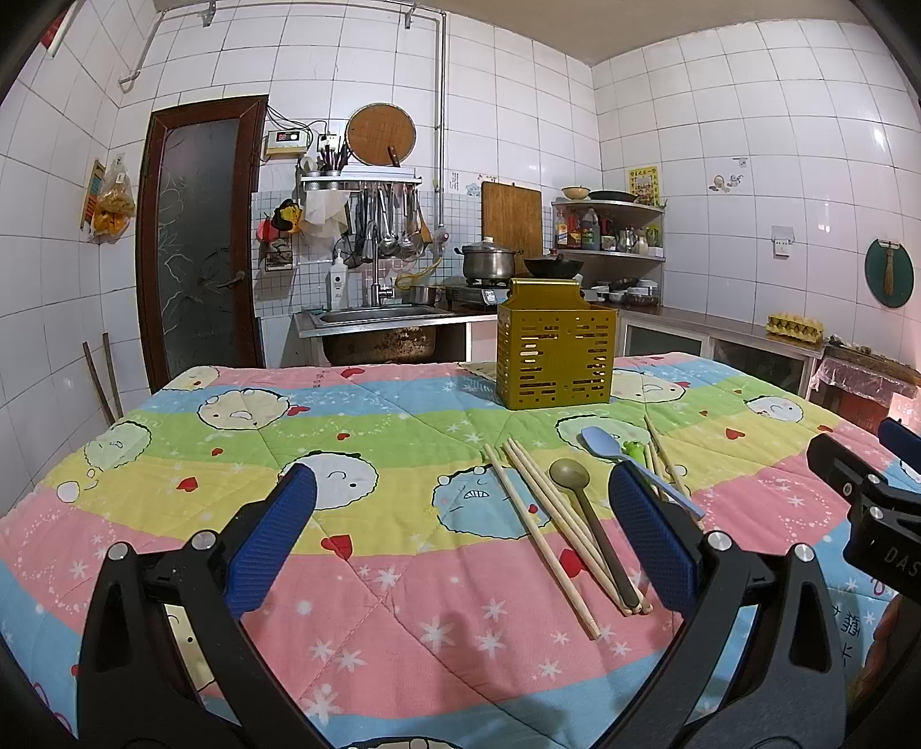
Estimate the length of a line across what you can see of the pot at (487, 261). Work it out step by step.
True size ≈ 23.5 cm
Edge pixels: (463, 256), (515, 261)
Apparent size = sqrt((515 - 463)^2 + (261 - 256)^2) = 52 px
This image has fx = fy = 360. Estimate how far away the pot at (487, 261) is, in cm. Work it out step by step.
Depth = focal length * true size / apparent size = 360 * 23.5 / 52 = 162.7 cm
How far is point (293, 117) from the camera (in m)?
1.264
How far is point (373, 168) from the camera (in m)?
1.499
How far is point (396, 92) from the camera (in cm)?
145.7
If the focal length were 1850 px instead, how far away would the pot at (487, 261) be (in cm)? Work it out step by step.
Depth = focal length * true size / apparent size = 1850 * 23.5 / 52 = 836.1 cm
